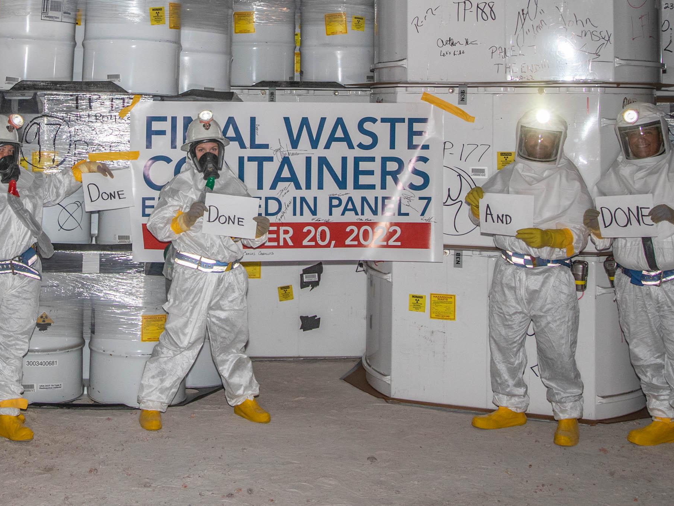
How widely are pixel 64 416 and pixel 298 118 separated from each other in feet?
7.48

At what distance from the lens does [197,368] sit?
5.09m

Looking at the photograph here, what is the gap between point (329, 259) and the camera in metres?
4.87

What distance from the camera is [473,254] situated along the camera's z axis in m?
4.73

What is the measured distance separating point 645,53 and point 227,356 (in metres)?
3.02

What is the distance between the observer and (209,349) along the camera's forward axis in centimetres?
509

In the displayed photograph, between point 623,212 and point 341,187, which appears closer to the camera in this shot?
point 623,212

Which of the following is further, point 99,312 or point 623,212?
point 99,312

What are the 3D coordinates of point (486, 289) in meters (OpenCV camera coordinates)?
(0.91, 0.22, 4.71)

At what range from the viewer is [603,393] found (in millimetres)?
4639

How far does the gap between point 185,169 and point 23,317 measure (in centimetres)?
123

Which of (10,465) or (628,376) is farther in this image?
(628,376)

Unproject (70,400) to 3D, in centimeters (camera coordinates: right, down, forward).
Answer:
(-168, 93, 490)

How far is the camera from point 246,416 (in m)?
4.67

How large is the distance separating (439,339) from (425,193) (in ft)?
2.96

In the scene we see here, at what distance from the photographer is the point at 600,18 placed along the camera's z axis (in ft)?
14.6

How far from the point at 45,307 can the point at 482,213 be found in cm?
267

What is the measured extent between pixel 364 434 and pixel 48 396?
1.97 m

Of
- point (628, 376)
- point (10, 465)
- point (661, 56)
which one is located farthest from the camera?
point (661, 56)

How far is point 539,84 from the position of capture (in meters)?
4.51

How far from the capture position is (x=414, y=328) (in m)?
4.88

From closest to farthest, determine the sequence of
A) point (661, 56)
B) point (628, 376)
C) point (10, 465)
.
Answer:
1. point (10, 465)
2. point (628, 376)
3. point (661, 56)

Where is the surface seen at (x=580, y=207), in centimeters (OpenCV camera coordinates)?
(133, -25, 425)
